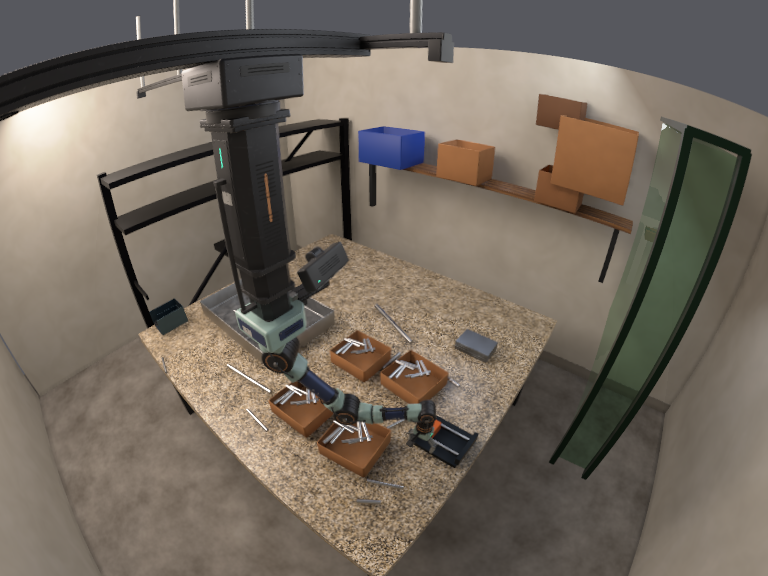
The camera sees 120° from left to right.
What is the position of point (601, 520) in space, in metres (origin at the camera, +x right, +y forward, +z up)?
(1.491, 1.858, -1.594)

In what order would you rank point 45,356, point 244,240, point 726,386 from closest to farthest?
point 244,240 → point 726,386 → point 45,356

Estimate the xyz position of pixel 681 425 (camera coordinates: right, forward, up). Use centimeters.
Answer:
(228.1, 203.2, -105.4)

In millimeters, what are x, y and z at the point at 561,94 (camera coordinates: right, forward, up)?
(1259, 2151, 1373)

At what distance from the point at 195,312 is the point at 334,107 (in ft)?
8.074

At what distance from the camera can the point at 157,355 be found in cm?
203.4

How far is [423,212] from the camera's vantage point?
3.406 meters

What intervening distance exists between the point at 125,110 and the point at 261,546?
12.009ft

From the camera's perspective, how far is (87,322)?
2849mm

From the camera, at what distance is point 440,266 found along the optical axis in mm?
3561

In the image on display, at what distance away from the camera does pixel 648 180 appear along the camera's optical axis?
201.8 centimetres

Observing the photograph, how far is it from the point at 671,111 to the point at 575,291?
1620 millimetres

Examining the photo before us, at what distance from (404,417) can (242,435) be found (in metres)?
0.853

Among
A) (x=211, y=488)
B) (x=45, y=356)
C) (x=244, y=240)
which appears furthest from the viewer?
(x=45, y=356)

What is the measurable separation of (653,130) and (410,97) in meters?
2.003

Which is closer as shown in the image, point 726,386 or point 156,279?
point 726,386

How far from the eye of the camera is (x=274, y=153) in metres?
0.836

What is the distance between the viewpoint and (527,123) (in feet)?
7.934

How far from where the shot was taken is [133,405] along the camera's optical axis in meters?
2.638

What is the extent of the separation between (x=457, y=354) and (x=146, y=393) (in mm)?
2737

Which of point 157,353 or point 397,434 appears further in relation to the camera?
point 157,353

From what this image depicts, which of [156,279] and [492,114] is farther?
[156,279]

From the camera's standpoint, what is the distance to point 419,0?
756 mm
